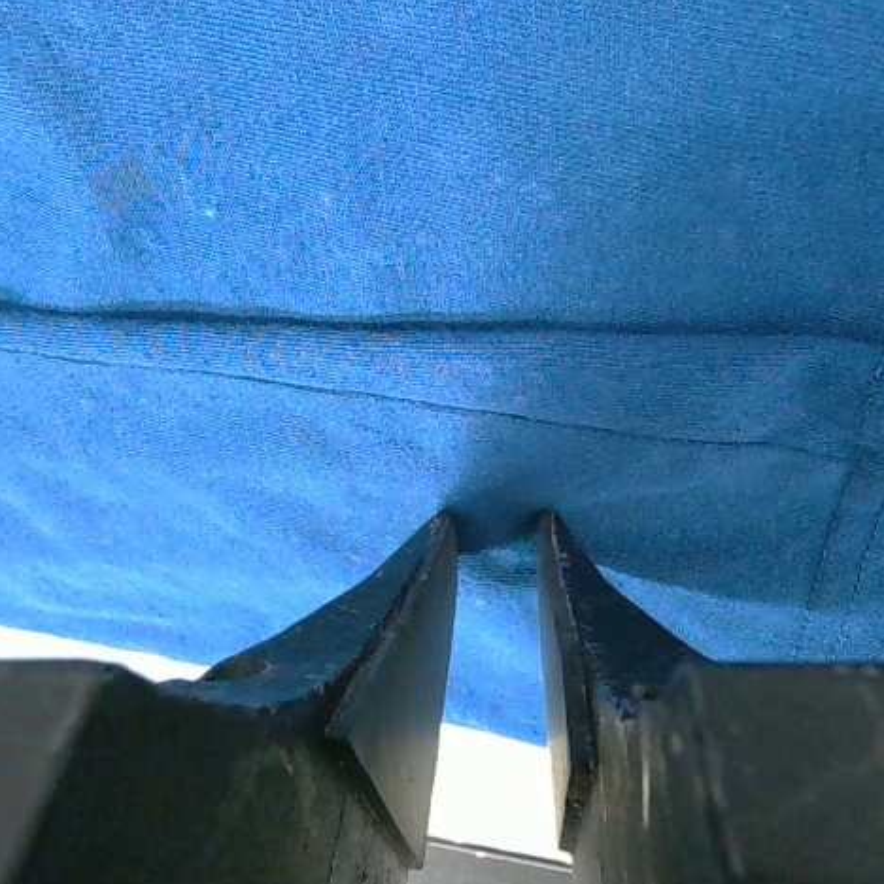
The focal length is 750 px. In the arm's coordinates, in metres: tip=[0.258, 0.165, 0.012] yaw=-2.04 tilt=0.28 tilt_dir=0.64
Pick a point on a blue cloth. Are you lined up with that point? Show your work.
Blue cloth: at (730, 278)
Where the gripper would land: (495, 532)
Error right in the picture ≈ 0.035 m
Error up in the picture ≈ 0.061 m
Picture right, in the arm's axes = (cos(yaw), sin(yaw)) = (cos(-2.04), sin(-2.04)) = (-0.452, -0.892)
Picture up, in the arm's axes = (-sin(yaw), cos(yaw)) = (0.892, -0.452)
Move = error right × picture right + error up × picture up = 0.035 × (-0.452, -0.892) + 0.061 × (0.892, -0.452) = (0.039, -0.059) m
Goal = tip + move = (0.258, 0.165) + (0.039, -0.059) = (0.297, 0.106) m
Distance to move = √(0.039² + (-0.059)²) = 0.071 m
Lined up (within 0.02 m)? 0.071 ≥ 0.02, so no
